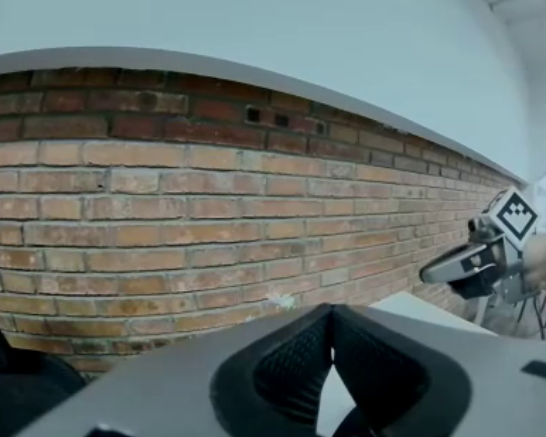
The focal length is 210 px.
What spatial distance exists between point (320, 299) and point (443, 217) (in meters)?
0.783

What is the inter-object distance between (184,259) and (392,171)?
72.9 centimetres

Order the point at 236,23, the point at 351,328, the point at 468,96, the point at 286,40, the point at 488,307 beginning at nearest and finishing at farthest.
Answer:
the point at 351,328
the point at 236,23
the point at 286,40
the point at 468,96
the point at 488,307

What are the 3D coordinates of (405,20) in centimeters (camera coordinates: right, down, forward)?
(38.7, -64.1, 43.1)

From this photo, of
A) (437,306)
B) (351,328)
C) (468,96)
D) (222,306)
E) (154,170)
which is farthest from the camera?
(437,306)

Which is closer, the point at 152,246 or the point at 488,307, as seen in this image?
the point at 152,246

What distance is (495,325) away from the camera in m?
1.215

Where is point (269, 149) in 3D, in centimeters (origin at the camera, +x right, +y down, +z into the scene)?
(-1.3, -17.8, 53.9)

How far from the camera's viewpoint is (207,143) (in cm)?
49.0

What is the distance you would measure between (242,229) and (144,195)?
0.242m

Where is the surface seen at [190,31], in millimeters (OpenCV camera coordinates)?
(-165, -322, 302)

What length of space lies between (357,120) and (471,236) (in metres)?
0.506

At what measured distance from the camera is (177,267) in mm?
516

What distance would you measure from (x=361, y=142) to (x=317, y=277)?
46.6 centimetres

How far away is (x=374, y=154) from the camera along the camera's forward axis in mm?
652

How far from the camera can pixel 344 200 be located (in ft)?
2.105

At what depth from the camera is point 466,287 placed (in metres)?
0.248

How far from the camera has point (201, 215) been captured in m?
0.516

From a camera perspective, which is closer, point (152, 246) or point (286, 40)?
point (286, 40)

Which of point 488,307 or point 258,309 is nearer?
point 258,309

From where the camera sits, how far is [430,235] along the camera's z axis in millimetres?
852

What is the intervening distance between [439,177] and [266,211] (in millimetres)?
852

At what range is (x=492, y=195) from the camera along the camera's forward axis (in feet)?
3.726
